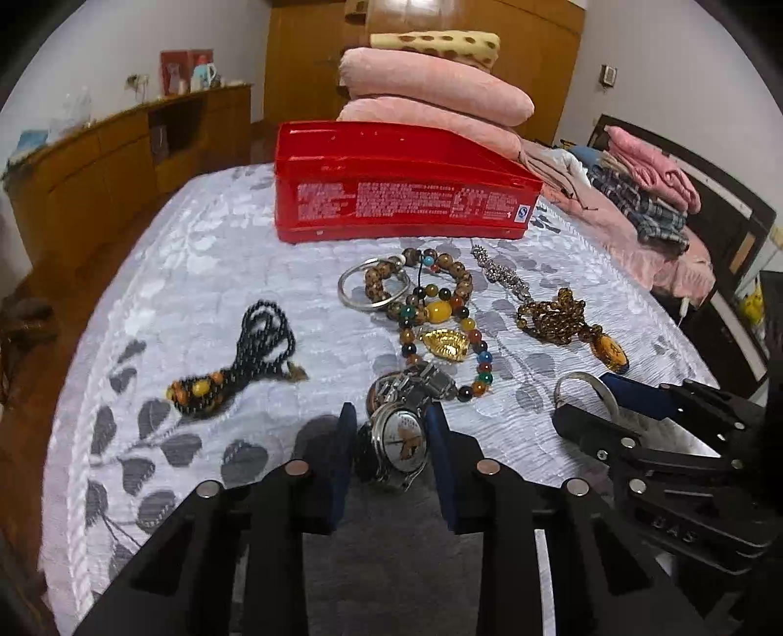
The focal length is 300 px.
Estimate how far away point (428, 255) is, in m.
0.214
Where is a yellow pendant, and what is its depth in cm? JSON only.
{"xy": [447, 343], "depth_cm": 16.1}
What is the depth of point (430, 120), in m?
0.768
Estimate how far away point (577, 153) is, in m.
1.564
